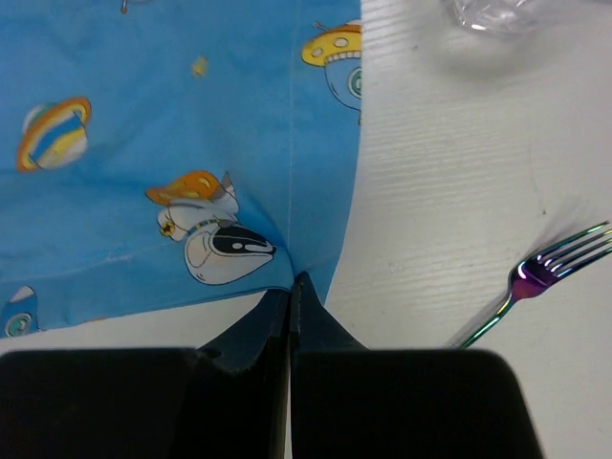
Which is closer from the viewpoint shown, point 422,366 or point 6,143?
point 422,366

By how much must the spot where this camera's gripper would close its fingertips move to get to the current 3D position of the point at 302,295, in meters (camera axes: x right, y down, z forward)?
(0.004, 0.000, -0.033)

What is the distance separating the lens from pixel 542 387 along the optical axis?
23.6 centimetres

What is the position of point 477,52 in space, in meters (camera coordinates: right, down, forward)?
(0.084, -0.090, 0.186)

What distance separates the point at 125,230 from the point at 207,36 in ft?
0.360

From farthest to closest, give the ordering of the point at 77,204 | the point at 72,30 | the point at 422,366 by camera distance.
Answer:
the point at 77,204, the point at 72,30, the point at 422,366

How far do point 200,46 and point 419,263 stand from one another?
0.534 feet

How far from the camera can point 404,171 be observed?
20.5 centimetres

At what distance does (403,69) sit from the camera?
19.0cm

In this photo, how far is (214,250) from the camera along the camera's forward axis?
202mm

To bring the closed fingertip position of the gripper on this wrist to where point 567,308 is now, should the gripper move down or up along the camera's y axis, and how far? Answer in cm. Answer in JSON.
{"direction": "down", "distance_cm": 2.6}

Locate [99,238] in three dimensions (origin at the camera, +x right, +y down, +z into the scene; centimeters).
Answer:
(-11.6, 0.3, 20.9)

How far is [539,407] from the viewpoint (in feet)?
0.788

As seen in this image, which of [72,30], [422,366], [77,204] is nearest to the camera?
[422,366]

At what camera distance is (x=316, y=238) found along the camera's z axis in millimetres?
201

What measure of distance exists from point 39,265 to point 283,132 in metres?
0.163

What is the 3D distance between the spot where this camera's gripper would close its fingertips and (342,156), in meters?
0.077

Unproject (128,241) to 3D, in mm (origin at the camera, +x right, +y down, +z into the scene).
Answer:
(-99, 5, 208)

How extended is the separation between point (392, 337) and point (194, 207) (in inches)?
5.54

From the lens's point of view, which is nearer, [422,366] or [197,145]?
[422,366]

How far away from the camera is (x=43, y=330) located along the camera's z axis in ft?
0.770

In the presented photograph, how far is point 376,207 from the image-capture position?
212 mm

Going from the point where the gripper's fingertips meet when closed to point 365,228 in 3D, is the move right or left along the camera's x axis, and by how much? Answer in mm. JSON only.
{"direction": "right", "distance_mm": 38}

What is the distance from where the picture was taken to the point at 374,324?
0.760ft

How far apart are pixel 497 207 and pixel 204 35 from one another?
0.578 ft

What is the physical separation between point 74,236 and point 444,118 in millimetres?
212
